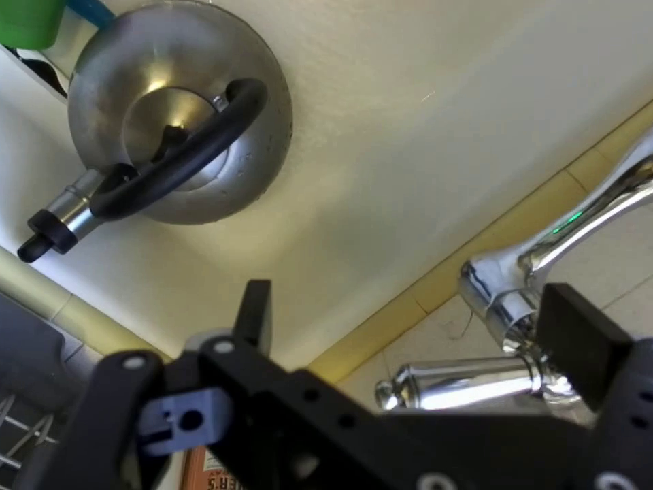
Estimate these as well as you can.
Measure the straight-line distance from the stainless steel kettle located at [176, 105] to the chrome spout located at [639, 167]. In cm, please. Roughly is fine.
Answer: approx. 28 cm
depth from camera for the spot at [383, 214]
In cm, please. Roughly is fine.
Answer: approx. 48 cm
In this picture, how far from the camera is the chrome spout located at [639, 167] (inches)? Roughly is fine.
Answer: approx. 9 in
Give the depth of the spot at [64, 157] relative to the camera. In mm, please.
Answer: approx. 457 mm
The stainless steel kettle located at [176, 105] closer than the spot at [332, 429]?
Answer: no
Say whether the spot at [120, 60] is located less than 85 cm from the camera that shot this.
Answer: yes
